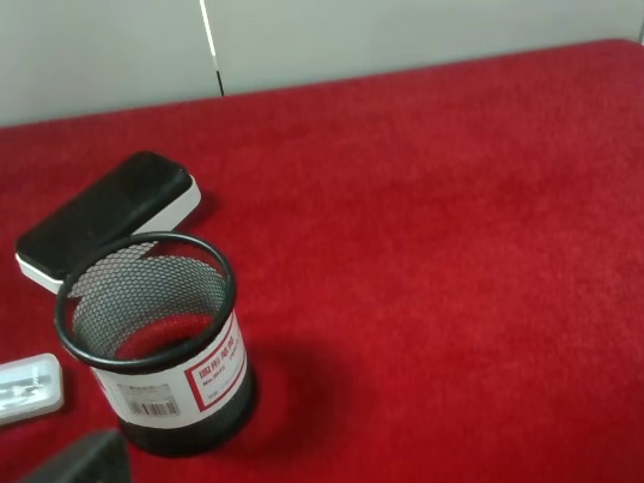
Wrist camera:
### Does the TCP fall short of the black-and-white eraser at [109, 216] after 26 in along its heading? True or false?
False

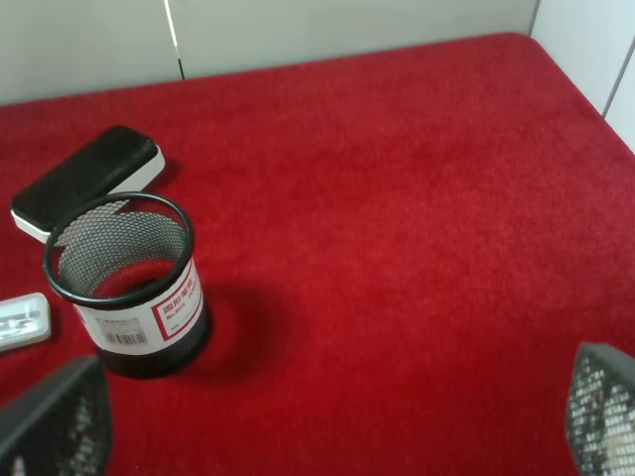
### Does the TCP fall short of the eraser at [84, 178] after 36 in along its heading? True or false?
False

